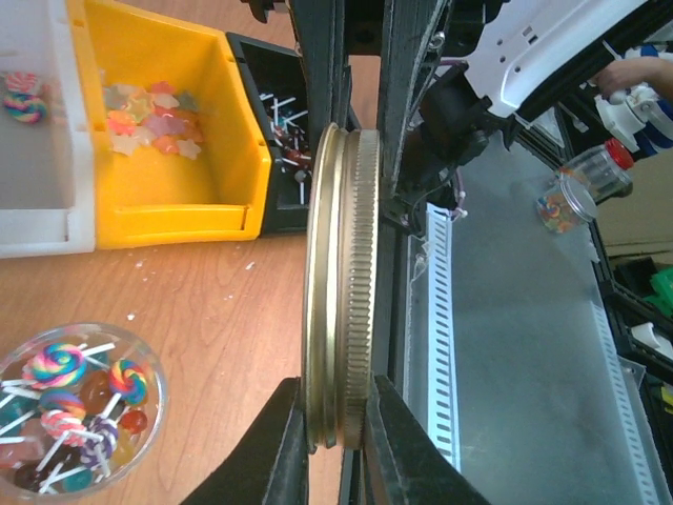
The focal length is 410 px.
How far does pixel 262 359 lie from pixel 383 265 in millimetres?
185

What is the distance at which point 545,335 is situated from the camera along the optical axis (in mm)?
572

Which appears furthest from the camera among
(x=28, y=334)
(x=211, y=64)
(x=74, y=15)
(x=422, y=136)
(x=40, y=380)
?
(x=422, y=136)

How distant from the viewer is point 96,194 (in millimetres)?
251

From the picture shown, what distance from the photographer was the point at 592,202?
72.5 centimetres

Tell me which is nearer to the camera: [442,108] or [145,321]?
[145,321]

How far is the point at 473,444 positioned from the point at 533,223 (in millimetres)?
437

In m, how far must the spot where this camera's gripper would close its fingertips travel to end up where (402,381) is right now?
0.318

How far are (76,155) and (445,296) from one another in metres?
0.393

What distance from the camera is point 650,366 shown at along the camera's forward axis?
0.690m

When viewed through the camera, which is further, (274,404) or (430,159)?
(430,159)

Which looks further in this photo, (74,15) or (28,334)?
(74,15)

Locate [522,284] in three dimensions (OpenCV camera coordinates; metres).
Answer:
(0.277, 0.044, 0.598)

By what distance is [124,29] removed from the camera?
12.37 inches

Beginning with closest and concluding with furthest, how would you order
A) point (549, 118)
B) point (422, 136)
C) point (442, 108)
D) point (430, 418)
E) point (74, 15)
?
point (74, 15) → point (430, 418) → point (442, 108) → point (422, 136) → point (549, 118)

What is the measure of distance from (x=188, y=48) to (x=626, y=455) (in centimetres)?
71.5

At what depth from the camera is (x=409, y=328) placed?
0.427 meters

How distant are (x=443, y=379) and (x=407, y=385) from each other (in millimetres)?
53

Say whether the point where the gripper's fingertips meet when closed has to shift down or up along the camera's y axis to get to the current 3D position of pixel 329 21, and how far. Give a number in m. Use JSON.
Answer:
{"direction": "up", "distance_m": 0.098}

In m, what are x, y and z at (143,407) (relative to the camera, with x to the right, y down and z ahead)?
(-0.114, 0.092, 0.246)

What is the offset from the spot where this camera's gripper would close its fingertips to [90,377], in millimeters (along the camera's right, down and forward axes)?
(-135, 34, 131)

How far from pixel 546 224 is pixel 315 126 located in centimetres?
72.2

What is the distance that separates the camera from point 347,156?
8.2 cm

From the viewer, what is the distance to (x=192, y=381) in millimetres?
290

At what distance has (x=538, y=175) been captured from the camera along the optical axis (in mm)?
822

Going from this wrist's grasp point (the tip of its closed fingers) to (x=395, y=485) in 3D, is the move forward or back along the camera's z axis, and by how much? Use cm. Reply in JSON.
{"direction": "back", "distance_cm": 4.2}

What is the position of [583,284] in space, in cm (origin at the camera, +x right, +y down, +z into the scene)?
(43.6, 5.2, 70.9)
